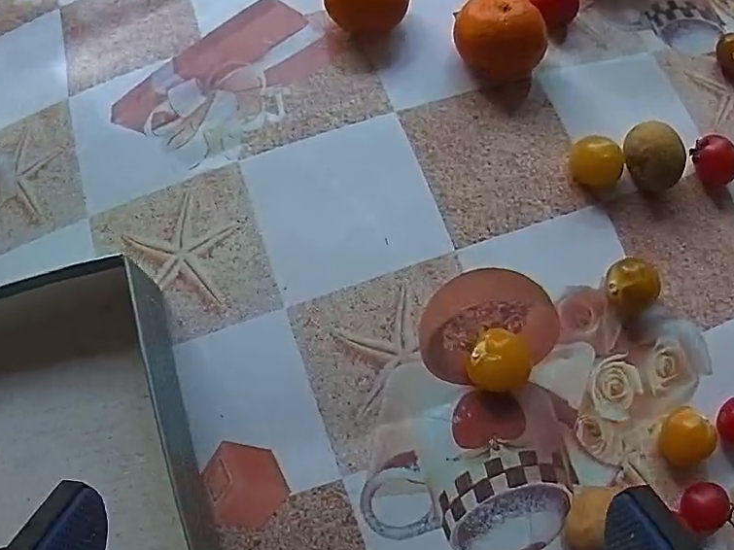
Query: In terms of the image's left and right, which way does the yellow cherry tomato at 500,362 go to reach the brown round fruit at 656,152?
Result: Right.
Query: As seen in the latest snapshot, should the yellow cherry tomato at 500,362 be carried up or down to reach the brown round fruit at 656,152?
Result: Up.
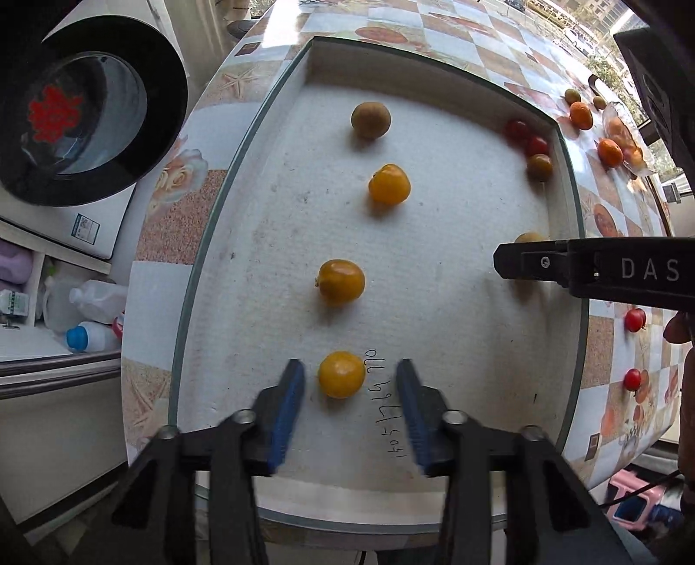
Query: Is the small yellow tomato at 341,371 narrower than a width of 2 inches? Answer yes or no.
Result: Yes.
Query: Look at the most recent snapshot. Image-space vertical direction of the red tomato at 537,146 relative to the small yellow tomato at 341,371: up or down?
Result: Up.
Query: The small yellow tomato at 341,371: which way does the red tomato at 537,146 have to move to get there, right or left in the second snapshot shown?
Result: Left.
